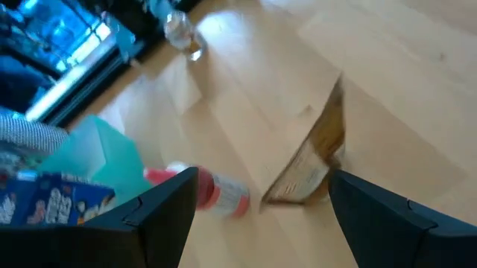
<question>If a lamp at the camera lit two equally pale objects, which would get less light, the small bottle near (184, 37) or the brown packet near (299, 188)?</question>
<answer>The small bottle.</answer>
<question>If you had to nudge the small bottle near (184, 37) into the gripper's reach, which direction, right or left, in the camera frame would you nudge it?</question>
<answer>Right.</answer>
<question>Suppose a haze effect is added that grows stronger toward the top of the picture; which of the brown packet near (299, 188) or the small bottle near (184, 37) looks hazier?</question>
<answer>The small bottle.</answer>
<question>Listing them right to left as the camera sees them, which should I name first, the small bottle near (184, 37) or the brown packet near (299, 188)?</question>
<answer>The brown packet.</answer>
<question>If objects were handed over in order from the top of the image to the bottom, which of the brown packet near (299, 188) or the small bottle near (184, 37) would be handed over last?</question>
<answer>The brown packet.</answer>
